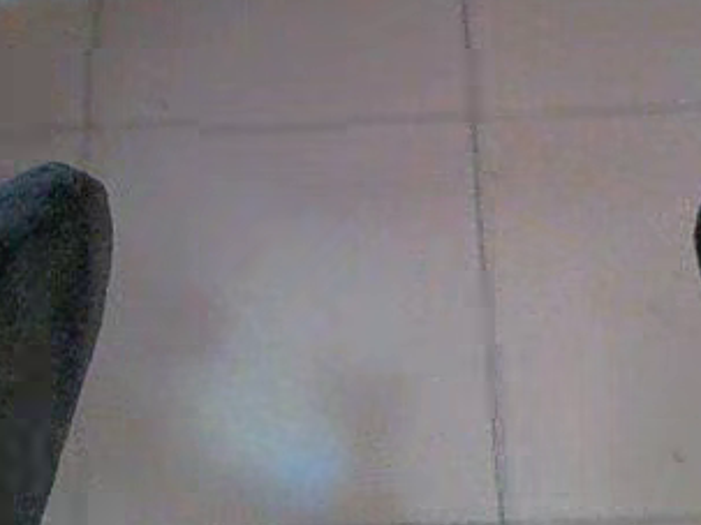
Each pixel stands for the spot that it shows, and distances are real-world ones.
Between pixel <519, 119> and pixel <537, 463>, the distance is 25.7 centimetres.
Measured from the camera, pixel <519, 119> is 71.7 centimetres away.
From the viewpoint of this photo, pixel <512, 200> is 70.8 centimetres away.
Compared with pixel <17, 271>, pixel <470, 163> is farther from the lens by 63.6 centimetres.
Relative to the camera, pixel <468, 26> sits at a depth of 72.7 centimetres.
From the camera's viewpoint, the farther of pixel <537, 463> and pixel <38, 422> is pixel <537, 463>.
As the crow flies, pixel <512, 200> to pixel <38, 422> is 64.6 centimetres.
